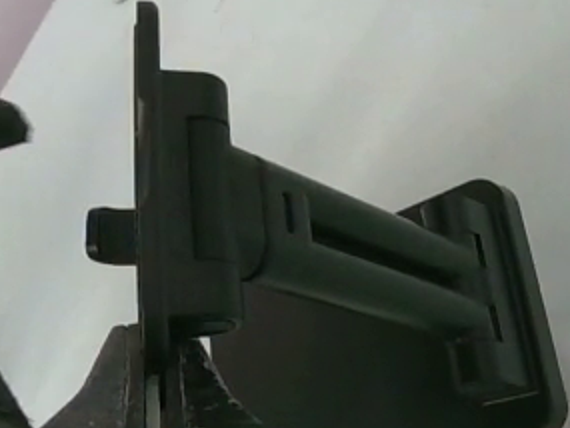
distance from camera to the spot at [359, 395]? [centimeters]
Looks like 24 cm.
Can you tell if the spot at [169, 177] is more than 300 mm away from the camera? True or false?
False
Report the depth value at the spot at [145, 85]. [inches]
Estimated at 5 in.
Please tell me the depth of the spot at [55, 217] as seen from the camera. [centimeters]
Roughly 58 cm from the viewpoint.
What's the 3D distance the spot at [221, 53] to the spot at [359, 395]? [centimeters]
33 cm or so.
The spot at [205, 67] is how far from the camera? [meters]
Looks like 0.53 m.
